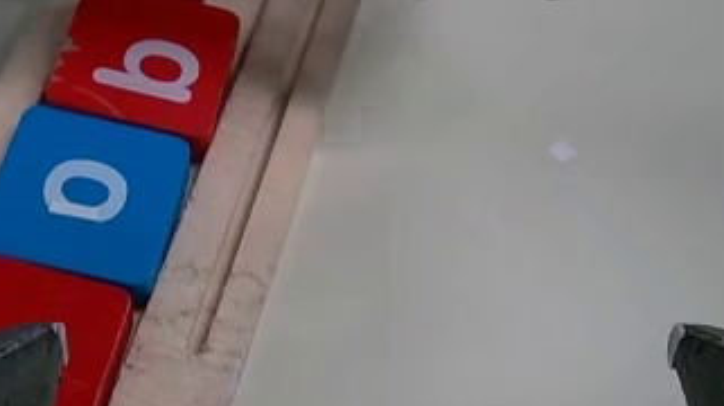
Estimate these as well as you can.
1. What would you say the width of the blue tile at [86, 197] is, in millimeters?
32 mm
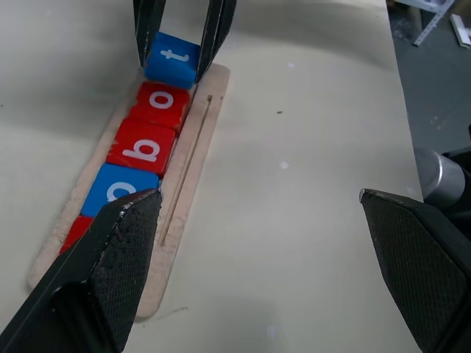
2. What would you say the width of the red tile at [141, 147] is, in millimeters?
31 mm
